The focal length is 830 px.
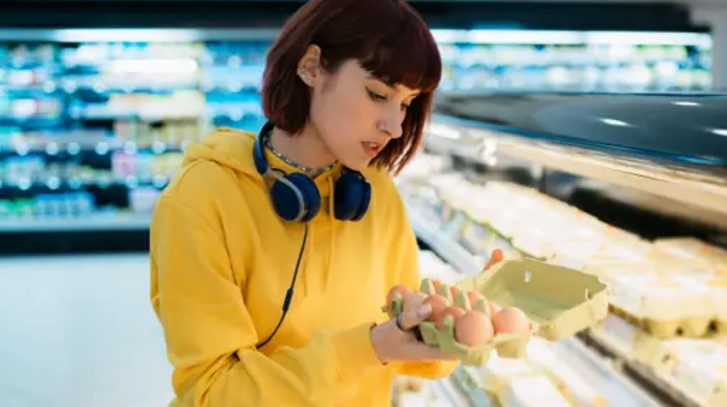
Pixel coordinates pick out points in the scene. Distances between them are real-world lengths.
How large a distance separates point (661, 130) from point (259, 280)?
723 mm

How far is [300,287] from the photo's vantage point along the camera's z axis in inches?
55.5

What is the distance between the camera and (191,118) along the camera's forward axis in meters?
8.62

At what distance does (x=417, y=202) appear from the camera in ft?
13.5

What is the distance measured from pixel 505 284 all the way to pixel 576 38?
727 cm

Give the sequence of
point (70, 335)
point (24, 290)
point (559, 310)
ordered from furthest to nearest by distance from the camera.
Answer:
1. point (24, 290)
2. point (70, 335)
3. point (559, 310)

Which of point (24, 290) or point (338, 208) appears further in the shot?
point (24, 290)

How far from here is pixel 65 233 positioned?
325 inches

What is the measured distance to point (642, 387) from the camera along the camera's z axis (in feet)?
6.42

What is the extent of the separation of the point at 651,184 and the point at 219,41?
7308mm

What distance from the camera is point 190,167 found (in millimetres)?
1400

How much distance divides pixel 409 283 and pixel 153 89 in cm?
728

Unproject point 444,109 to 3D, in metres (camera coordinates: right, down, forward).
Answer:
(0.31, -0.36, 3.20)

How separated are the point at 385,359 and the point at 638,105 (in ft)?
2.44

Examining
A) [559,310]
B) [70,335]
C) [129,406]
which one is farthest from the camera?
[70,335]

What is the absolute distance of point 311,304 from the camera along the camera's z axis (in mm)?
1410

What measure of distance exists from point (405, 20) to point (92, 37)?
7349 mm

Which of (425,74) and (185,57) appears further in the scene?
(185,57)

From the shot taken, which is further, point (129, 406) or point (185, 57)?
point (185, 57)

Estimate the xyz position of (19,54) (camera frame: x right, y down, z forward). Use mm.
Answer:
(-3365, -1458, 8155)

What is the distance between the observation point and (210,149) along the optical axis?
1.43m

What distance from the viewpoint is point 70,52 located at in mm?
8214

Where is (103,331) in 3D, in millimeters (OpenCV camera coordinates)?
(-1755, 866, 5639)
